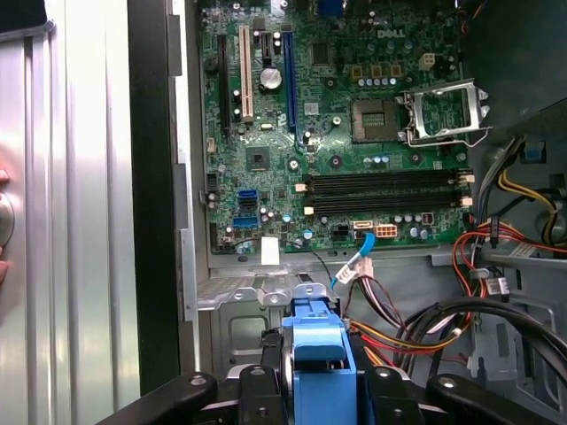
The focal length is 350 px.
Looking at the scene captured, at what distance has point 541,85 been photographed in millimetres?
244

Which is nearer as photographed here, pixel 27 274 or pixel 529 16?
pixel 529 16

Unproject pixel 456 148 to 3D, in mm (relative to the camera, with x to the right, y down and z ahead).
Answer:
(163, -65, 328)

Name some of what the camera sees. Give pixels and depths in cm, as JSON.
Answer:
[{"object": "motherboard", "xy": [337, 133], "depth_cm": 32.9}, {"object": "blue caddy", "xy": [318, 350], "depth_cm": 11.5}]

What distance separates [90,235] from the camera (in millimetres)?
336

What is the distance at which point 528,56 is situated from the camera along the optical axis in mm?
255

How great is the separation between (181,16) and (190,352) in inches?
6.63

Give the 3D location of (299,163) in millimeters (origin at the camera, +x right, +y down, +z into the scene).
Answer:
(14, -50, 326)

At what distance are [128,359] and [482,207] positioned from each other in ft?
1.18

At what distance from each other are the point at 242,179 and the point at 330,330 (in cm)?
22.2

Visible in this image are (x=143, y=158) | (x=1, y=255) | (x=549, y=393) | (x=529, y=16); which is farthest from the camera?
(x=1, y=255)

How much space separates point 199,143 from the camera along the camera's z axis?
31.8 cm

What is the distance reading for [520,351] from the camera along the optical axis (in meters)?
0.33

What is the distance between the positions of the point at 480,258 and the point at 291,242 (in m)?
0.17

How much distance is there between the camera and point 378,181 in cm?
32.1

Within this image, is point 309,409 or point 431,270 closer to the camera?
point 309,409

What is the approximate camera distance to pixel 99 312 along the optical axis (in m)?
0.33

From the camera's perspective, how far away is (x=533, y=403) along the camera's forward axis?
0.853 feet
